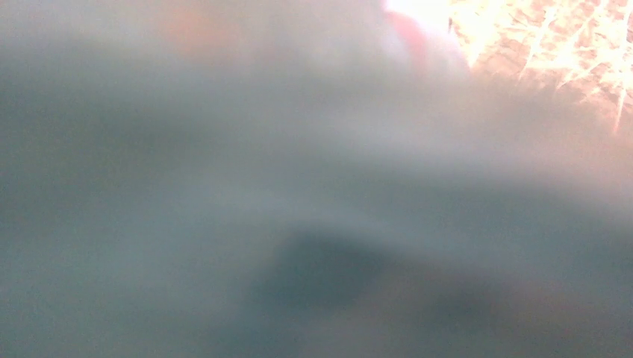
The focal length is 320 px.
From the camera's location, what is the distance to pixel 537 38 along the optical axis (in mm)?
227

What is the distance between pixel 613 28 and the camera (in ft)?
0.773

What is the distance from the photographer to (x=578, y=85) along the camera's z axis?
8.76 inches

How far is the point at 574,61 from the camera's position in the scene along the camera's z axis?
0.227 m

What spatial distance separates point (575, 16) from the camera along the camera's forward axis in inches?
9.23
